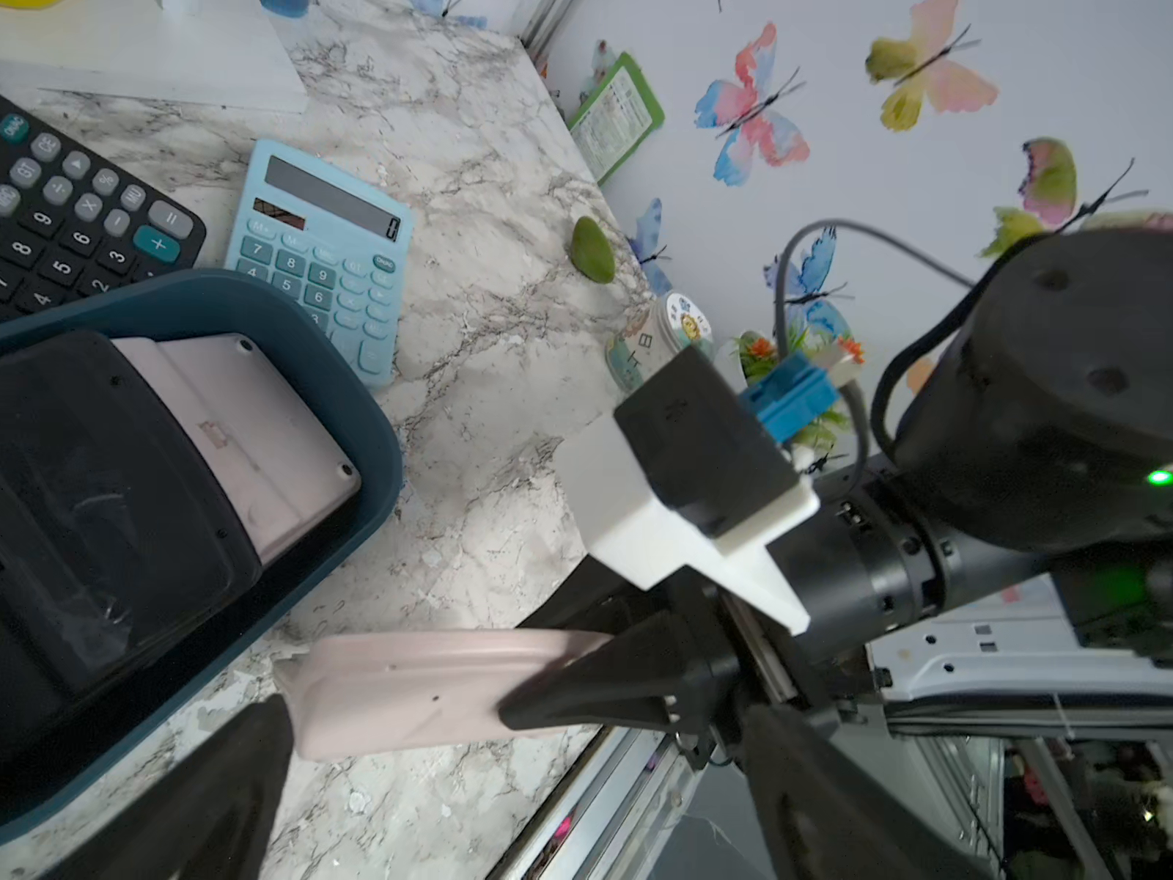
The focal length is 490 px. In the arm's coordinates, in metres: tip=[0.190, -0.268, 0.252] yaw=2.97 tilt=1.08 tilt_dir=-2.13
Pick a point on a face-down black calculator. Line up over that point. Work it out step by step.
Face-down black calculator: at (34, 494)
Spot straight below the gripper: (359, 728)
Error right in the image ~ -0.108 m
Error up in the image ~ 0.068 m
Image right, in the arm's axes = (cos(yaw), sin(yaw)) = (cos(2.97), sin(2.97)) = (-0.985, 0.171)
Image up, in the arm's axes = (-sin(yaw), cos(yaw)) = (-0.171, -0.985)
Move = error right * image right + error up * image up = -0.108 * (-0.985, 0.171) + 0.068 * (-0.171, -0.985) = (0.095, -0.085) m
Goal = tip + move = (0.190, -0.268) + (0.095, -0.085) = (0.285, -0.353) m
Distance to move = sqrt(0.095**2 + (-0.085)**2) = 0.127 m
Lined up before moving (within 0.02 m)? 0.127 >= 0.02, so no
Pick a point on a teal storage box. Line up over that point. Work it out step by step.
Teal storage box: at (369, 427)
Spot straight below the gripper: (359, 728)
Error right in the image ~ 0.015 m
Error up in the image ~ 0.150 m
Image right, in the arm's axes = (cos(yaw), sin(yaw)) = (cos(2.97), sin(2.97)) = (-0.985, 0.171)
Image up, in the arm's axes = (-sin(yaw), cos(yaw)) = (-0.171, -0.985)
Move = error right * image right + error up * image up = 0.015 * (-0.985, 0.171) + 0.150 * (-0.171, -0.985) = (-0.040, -0.145) m
Goal = tip + move = (0.190, -0.268) + (-0.040, -0.145) = (0.150, -0.413) m
Distance to move = sqrt((-0.040)**2 + (-0.145)**2) = 0.150 m
Lined up before moving (within 0.02 m)? 0.150 >= 0.02, so no
